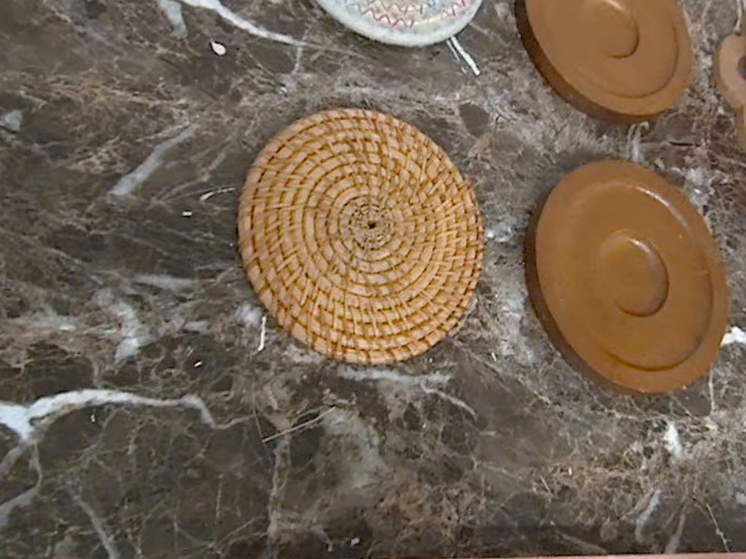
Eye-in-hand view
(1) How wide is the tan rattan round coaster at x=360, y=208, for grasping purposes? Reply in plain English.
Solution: I'd say 10.5 centimetres.
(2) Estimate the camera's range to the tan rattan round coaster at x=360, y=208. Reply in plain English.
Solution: Around 31.6 centimetres.
